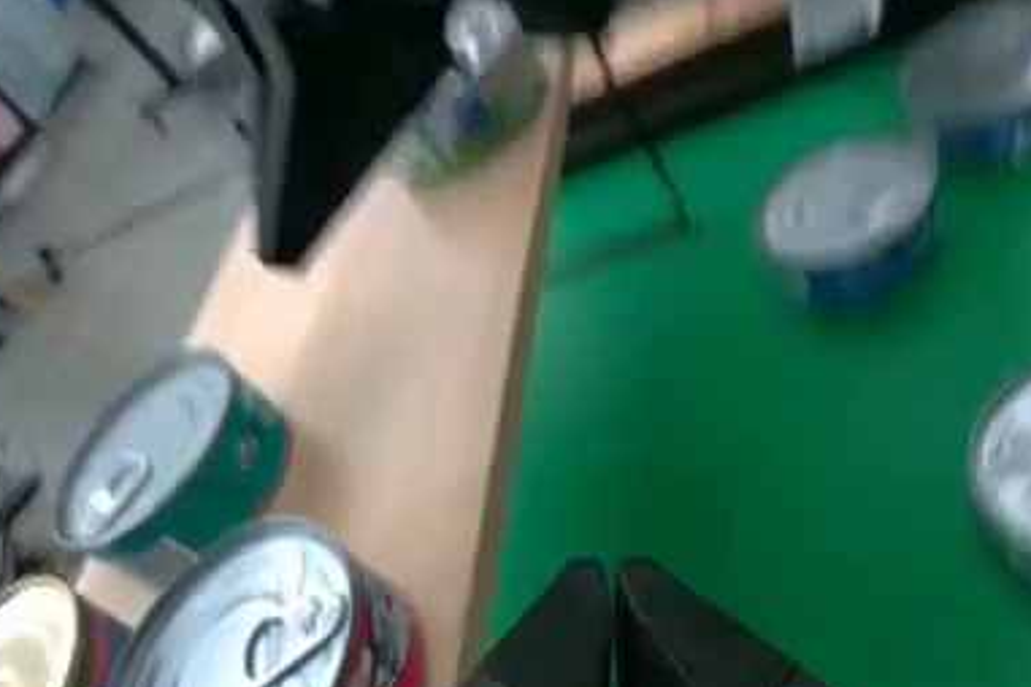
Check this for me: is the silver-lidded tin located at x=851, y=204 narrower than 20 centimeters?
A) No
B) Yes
B
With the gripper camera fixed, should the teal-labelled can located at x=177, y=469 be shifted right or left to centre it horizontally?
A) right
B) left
A
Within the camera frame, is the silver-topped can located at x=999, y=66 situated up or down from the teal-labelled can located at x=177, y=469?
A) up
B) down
A
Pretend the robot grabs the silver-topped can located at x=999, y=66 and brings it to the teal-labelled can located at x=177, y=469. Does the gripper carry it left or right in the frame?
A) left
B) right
A
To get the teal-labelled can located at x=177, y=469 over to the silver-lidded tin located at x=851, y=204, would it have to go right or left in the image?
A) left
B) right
B
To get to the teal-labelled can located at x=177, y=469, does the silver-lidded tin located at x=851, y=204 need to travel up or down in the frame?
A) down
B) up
A
